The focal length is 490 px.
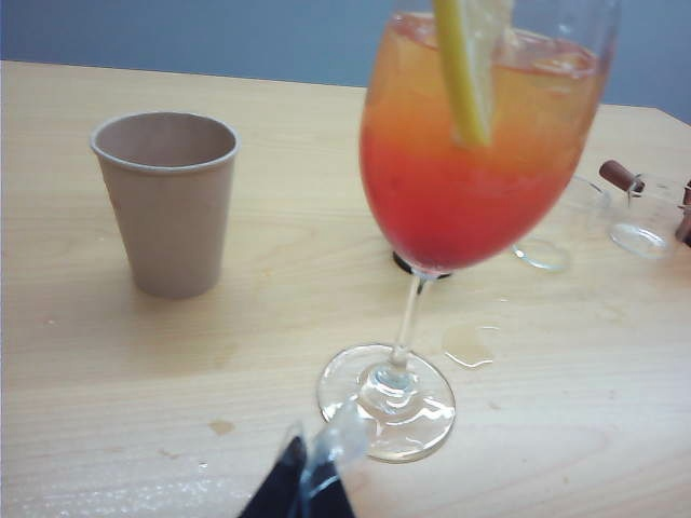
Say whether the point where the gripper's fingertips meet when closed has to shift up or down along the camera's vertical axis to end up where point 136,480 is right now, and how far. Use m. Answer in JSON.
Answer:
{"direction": "down", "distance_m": 0.056}

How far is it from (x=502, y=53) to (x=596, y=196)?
0.443 meters

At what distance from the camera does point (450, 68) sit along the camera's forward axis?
0.125 metres

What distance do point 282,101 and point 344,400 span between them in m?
0.453

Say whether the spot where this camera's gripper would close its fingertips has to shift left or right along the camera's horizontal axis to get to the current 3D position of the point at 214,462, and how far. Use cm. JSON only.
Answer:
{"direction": "left", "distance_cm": 5.4}

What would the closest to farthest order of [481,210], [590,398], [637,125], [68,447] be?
[481,210], [68,447], [590,398], [637,125]

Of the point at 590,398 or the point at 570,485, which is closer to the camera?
the point at 570,485

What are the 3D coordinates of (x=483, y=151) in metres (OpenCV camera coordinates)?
(0.037, -0.031, 0.140)

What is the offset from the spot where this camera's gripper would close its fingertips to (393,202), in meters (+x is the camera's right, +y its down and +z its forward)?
(0.022, -0.057, 0.068)

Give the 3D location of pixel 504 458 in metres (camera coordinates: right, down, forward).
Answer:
(0.075, 0.098, 0.245)

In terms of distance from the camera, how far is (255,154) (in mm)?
478

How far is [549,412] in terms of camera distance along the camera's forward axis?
272mm

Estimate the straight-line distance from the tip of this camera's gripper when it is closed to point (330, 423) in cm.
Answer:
15.0

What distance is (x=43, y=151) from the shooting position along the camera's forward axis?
42.1 cm

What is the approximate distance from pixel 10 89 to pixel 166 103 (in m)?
0.158

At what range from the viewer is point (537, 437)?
0.257m

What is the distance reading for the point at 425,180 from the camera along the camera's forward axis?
150mm

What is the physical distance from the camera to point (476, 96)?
13.1cm

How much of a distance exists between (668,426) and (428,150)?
0.788ft

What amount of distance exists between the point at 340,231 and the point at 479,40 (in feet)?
0.887

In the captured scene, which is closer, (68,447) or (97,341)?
(68,447)

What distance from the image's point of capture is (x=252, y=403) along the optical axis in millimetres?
248

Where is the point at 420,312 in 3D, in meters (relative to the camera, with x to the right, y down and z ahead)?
(0.044, 0.035, 0.325)

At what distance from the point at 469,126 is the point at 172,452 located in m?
0.189

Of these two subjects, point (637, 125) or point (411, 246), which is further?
point (637, 125)

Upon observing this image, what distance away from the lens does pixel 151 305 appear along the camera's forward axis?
0.961 feet

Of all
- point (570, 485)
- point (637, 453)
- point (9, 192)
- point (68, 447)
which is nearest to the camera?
point (68, 447)
